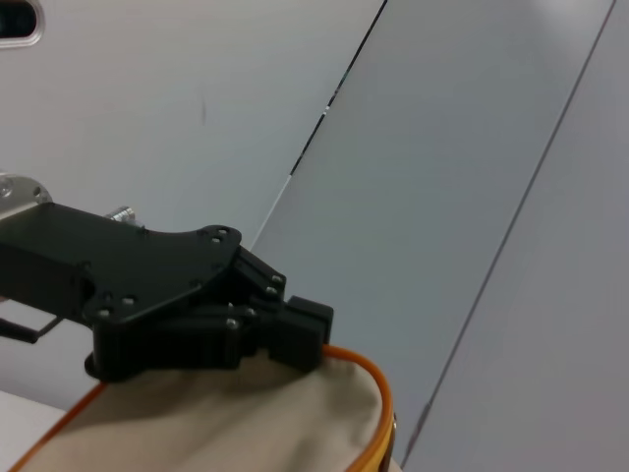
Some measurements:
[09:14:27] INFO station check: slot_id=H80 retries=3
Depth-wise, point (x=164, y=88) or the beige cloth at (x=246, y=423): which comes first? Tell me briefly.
The closer one is the beige cloth at (x=246, y=423).

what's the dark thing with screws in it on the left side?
a black mechanical gripper

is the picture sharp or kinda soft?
a bit soft and grainy

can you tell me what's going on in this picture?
a black robot gripper is at a beige item with orange edging, in front of plain grey panels.

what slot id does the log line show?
the slot id is H80.

